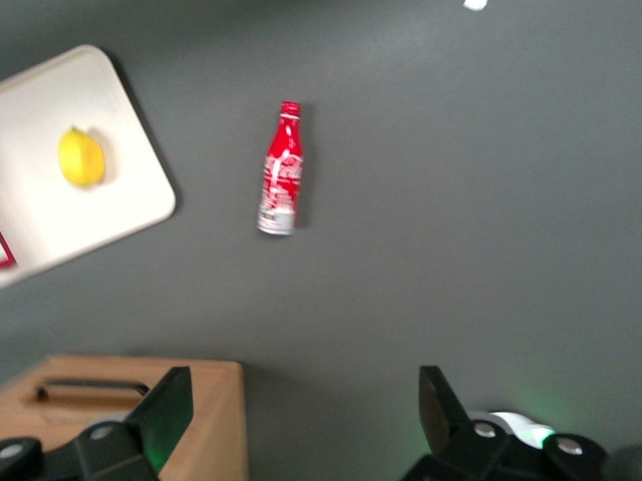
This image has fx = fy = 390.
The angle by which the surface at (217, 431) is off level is 89°.
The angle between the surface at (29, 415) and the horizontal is 90°.
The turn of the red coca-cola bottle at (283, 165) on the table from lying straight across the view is 82°.
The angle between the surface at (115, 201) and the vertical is 89°.
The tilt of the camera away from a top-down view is 13°.
